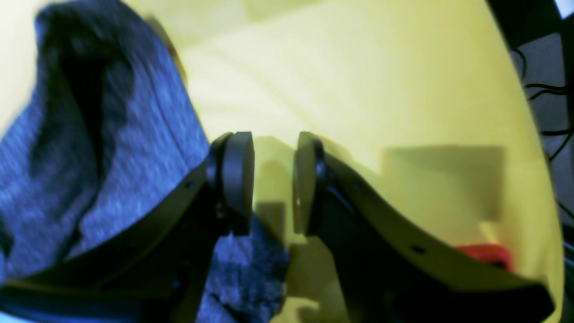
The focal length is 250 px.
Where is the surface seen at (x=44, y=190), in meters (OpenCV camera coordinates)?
(-0.145, 0.017, 0.146)

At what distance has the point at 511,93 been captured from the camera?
4.55 inches

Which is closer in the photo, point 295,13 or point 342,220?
point 342,220

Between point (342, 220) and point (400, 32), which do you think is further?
point (400, 32)

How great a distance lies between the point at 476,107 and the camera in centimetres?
11.7

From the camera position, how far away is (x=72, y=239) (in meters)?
0.148

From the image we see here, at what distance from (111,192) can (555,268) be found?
0.817 feet

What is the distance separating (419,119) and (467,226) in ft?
0.196

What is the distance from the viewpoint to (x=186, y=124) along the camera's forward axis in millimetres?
144

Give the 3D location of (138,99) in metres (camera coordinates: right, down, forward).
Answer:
(-0.086, -0.036, 0.142)

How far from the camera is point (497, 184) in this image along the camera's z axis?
0.120m

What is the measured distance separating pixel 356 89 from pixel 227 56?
0.077 metres

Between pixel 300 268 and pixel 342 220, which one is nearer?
pixel 342 220

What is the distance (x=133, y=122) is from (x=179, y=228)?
0.356ft

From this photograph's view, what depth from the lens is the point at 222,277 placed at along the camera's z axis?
0.144 m

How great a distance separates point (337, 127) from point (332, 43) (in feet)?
0.145

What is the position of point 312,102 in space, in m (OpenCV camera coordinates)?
(0.014, -0.033, 0.135)

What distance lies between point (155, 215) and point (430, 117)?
12.4 cm

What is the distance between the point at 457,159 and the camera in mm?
121

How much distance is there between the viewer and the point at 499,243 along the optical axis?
4.85 inches

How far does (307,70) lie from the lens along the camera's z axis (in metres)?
0.134
